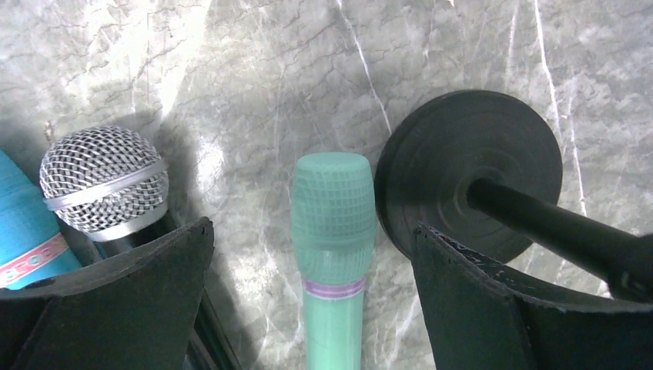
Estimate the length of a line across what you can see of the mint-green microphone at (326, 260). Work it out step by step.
True span ≈ 3.8 cm
Edge pixels: (296, 260), (370, 260)
Apparent span = 370 - 296 = 74 px
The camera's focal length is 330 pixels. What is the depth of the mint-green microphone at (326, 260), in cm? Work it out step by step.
Distance = focal length × true span / apparent span = 330 × 3.8 / 74 = 16.9 cm
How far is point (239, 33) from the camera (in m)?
0.169
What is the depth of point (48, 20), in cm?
16.0
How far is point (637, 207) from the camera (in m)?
0.216
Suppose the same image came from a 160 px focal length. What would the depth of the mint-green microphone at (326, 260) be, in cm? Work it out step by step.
Distance = focal length × true span / apparent span = 160 × 3.8 / 74 = 8.2 cm
